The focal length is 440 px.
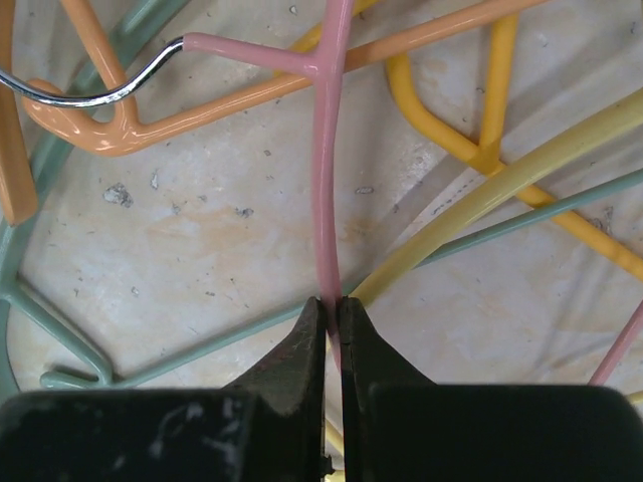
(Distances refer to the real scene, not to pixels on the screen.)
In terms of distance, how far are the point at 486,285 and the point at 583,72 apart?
81mm

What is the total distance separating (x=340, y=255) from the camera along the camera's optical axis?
162mm

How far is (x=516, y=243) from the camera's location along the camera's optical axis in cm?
15.7

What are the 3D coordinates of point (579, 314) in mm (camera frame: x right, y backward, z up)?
(106, -170, -30)

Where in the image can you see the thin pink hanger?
(329,191)

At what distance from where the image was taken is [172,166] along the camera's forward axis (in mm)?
149

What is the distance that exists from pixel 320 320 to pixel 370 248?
0.162 ft

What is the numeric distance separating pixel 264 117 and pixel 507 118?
79 mm

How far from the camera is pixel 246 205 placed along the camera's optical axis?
154 mm

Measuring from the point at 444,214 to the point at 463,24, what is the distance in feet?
0.182

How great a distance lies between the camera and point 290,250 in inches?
6.36

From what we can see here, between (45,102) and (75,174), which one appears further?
(75,174)

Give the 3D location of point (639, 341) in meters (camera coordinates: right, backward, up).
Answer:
(0.136, -0.175, -0.043)

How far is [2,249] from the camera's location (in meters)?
0.162

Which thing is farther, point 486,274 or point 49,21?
point 486,274

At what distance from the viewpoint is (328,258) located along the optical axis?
0.132m

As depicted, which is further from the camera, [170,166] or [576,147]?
[170,166]

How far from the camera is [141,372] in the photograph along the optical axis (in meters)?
0.189
